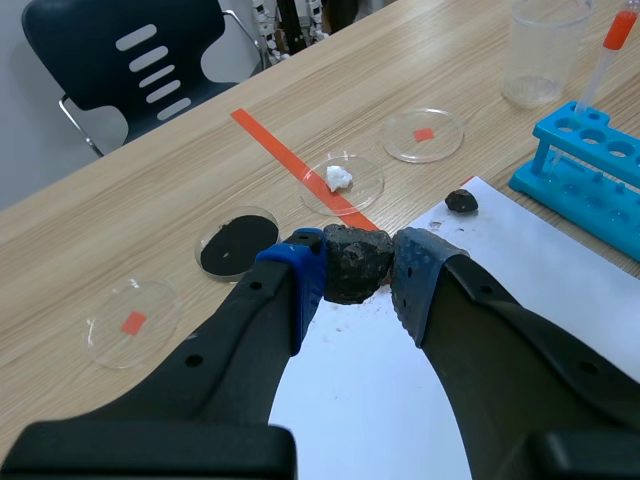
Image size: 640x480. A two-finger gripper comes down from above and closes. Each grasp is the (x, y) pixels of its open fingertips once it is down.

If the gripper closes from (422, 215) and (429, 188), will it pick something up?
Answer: No

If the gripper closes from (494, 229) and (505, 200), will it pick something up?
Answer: No

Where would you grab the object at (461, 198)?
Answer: [[452, 228], [468, 185]]

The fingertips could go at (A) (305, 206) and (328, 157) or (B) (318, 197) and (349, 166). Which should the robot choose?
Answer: B

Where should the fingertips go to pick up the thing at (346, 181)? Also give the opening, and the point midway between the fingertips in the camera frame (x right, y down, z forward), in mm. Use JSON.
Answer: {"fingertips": [[317, 186], [360, 177]], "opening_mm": 48, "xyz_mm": [17, -70, 424]}

